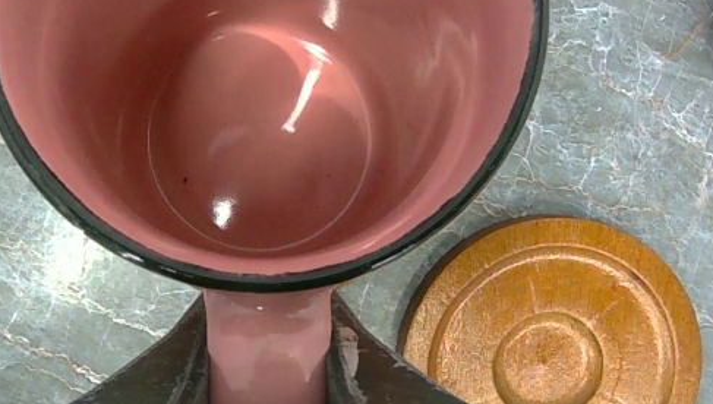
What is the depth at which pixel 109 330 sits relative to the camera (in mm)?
218

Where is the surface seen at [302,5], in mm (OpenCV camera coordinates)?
(-12, -43, 139)

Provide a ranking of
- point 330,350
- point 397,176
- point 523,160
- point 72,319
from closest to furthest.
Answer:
1. point 330,350
2. point 397,176
3. point 72,319
4. point 523,160

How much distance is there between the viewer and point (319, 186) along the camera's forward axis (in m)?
0.15

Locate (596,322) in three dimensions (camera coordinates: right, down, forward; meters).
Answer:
(0.085, 0.044, 0.238)

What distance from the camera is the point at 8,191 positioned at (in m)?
0.21

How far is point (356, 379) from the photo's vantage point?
89 millimetres

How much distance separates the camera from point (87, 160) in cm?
10.8

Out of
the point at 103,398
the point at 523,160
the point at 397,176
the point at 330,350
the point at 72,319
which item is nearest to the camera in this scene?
the point at 103,398

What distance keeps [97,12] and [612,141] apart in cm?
19.0

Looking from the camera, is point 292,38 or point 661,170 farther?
point 661,170

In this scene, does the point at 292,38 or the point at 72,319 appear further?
the point at 72,319

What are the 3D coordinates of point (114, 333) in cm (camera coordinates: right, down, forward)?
(-8.7, 4.7, 21.8)

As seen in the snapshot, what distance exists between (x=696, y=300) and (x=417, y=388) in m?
0.20

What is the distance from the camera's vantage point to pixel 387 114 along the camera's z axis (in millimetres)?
144

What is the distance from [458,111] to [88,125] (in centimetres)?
6.9

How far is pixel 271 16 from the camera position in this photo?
143 mm

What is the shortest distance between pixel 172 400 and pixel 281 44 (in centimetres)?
9.2

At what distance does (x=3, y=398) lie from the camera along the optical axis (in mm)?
213

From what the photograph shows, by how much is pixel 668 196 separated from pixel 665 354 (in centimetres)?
5.7

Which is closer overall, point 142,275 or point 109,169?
point 109,169

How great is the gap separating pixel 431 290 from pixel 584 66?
9.7 centimetres

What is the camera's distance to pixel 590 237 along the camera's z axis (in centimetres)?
23.4
